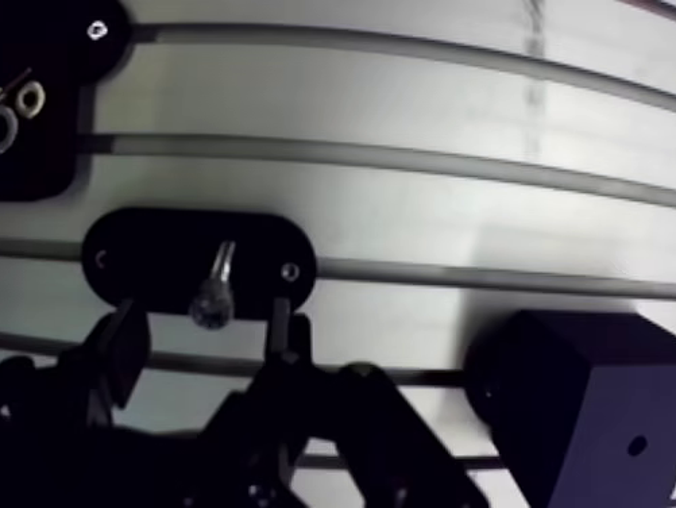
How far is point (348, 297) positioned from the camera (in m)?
0.232

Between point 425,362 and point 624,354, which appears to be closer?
point 624,354

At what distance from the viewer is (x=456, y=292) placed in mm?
235

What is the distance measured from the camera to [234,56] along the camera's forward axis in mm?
207

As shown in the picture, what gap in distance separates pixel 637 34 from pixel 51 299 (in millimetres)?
321

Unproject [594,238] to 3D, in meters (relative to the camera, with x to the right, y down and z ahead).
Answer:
(0.127, -0.008, 0.234)

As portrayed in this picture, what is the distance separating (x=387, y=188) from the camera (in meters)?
0.223

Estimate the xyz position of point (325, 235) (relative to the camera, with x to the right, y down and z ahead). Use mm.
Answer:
(-5, -8, 225)

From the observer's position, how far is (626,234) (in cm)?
23.5

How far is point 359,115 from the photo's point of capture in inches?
8.49

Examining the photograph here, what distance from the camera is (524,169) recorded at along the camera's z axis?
0.758 ft

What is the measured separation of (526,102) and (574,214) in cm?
5.8

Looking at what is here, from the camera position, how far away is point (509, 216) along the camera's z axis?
0.753 feet

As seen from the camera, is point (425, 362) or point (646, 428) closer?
point (646, 428)

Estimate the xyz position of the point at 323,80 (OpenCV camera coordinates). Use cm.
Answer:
(-0.6, -7.4, 21.2)

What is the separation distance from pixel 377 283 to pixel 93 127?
0.479 ft

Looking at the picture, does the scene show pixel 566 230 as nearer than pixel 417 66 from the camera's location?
No

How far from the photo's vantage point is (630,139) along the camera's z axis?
0.737 feet

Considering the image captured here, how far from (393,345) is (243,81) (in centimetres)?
13.6

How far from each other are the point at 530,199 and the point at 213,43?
0.519ft

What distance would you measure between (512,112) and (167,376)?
202mm
